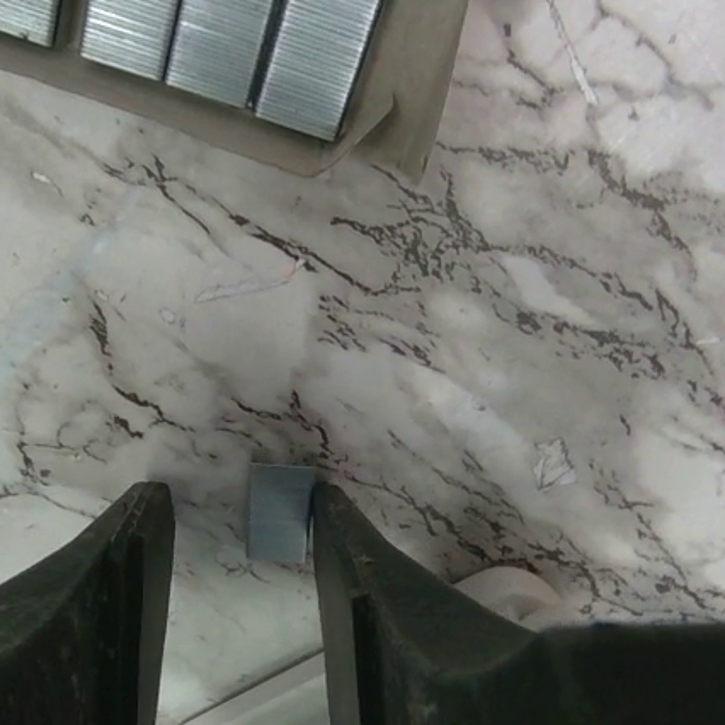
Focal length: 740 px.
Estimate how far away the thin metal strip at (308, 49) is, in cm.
10.2
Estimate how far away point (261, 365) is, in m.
0.14
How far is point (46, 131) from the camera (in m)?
0.12
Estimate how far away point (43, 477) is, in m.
0.15
